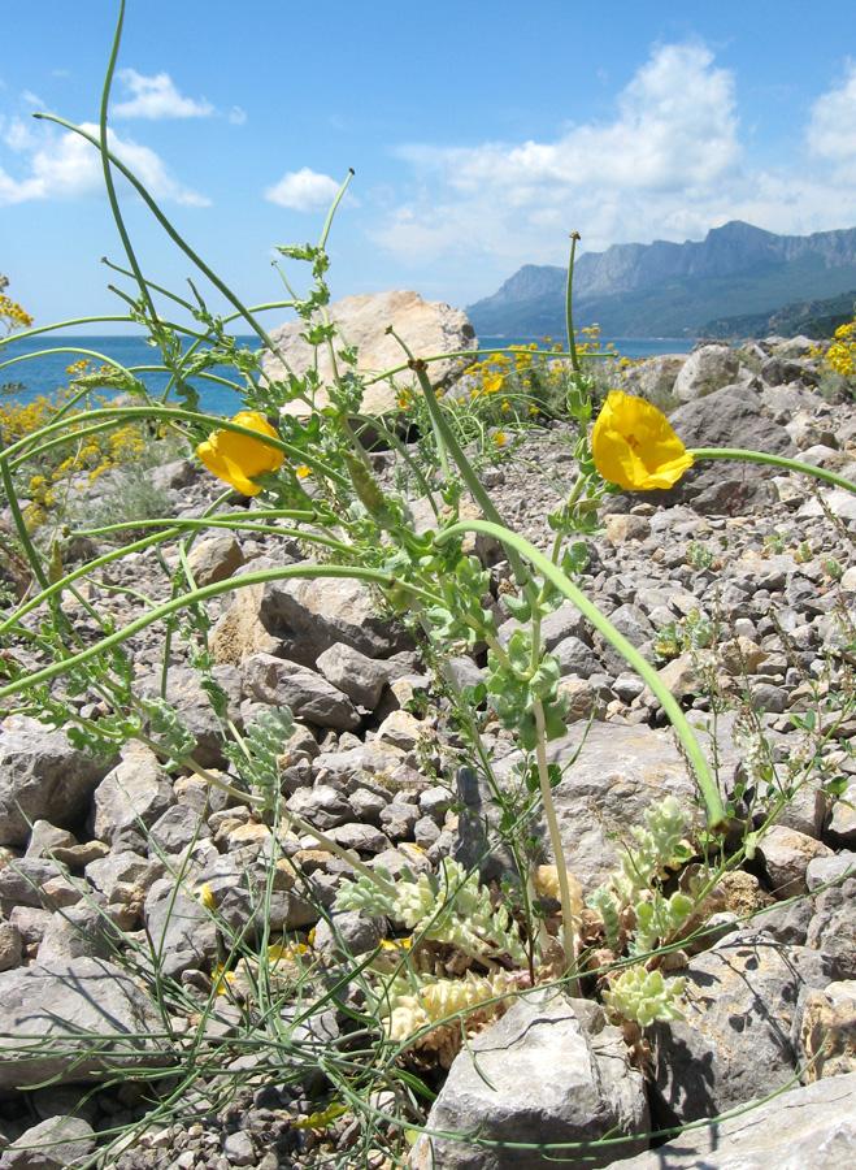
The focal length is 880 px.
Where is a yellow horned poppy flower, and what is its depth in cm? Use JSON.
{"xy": [637, 445], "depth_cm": 47.5}
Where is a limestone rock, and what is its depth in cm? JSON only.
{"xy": [378, 345], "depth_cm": 322.4}
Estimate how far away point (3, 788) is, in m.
0.93
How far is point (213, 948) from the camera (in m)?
0.73
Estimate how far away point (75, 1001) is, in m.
0.66
